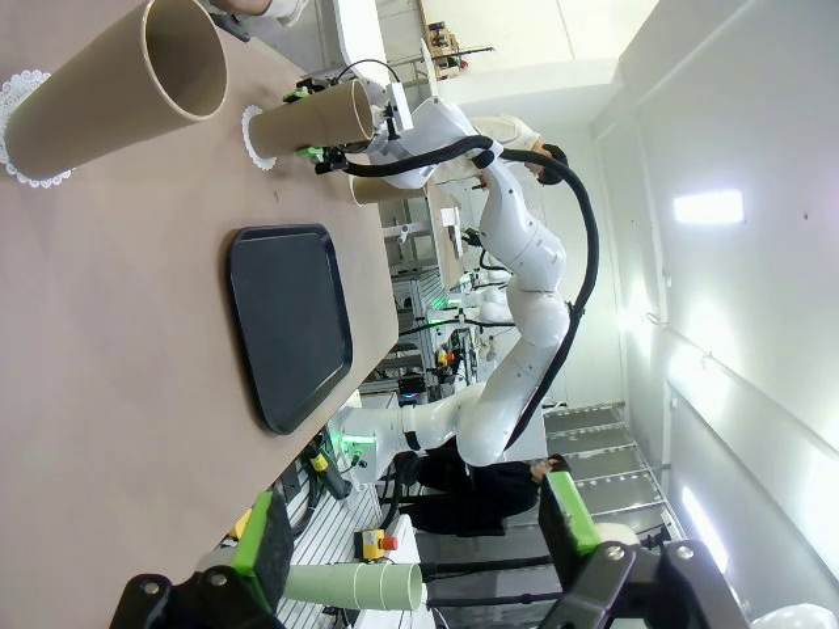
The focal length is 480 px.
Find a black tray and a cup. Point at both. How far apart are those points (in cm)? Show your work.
Black tray: pixel (286, 294), depth ≈ 65.0 cm
Cup: pixel (150, 77), depth ≈ 19.1 cm
Offset across the image ≈ 9.9 cm
Depth offset = 65.0 - 19.1 = 45.9 cm
Straight-line distance = sqrt(offset across the image^2 + depth offset^2) = sqrt(9.9^2 + 45.9^2) = 47.0 cm
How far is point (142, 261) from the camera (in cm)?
37.6
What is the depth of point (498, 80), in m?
3.824
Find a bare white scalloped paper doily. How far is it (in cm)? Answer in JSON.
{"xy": [266, 163], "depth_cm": 63.0}
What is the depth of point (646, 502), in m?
4.000
